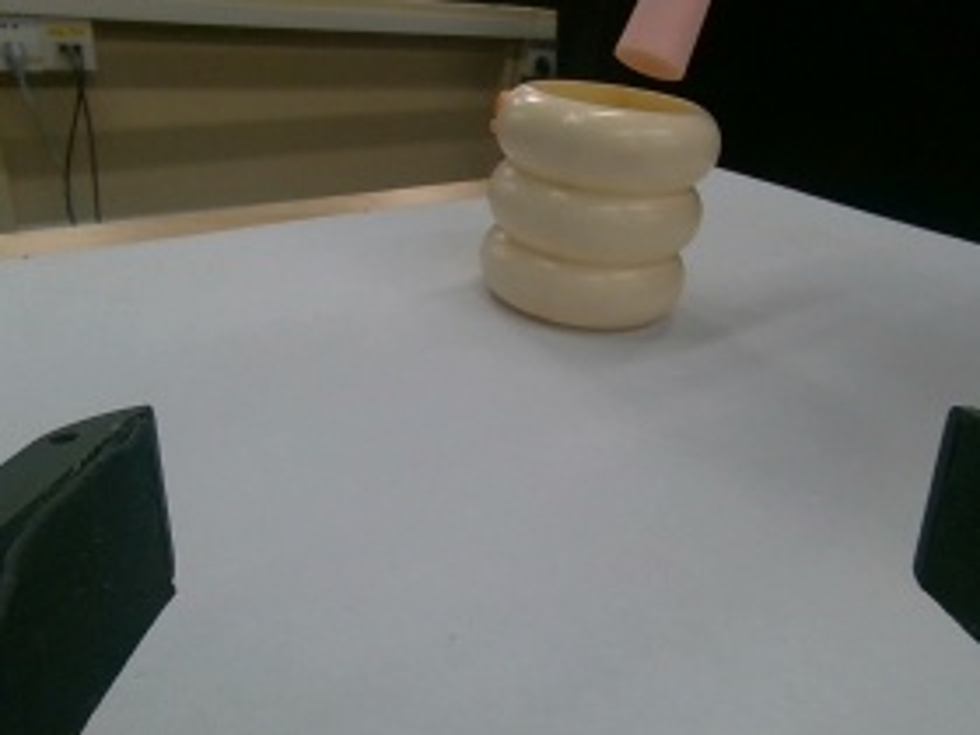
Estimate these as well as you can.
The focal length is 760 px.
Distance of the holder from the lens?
Somewhere near 327mm.
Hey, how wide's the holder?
About 97mm across.
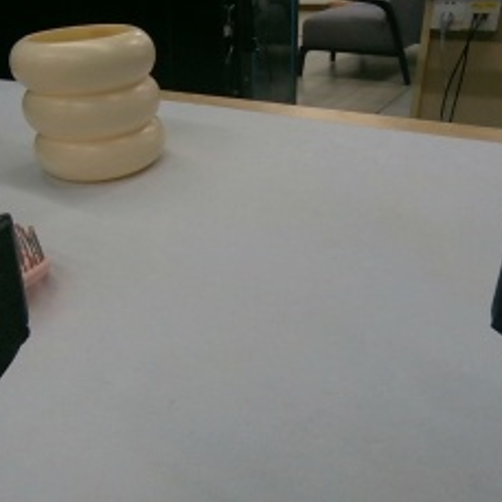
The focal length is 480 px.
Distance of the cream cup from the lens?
Somewhere near 330mm.
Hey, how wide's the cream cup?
About 96mm across.
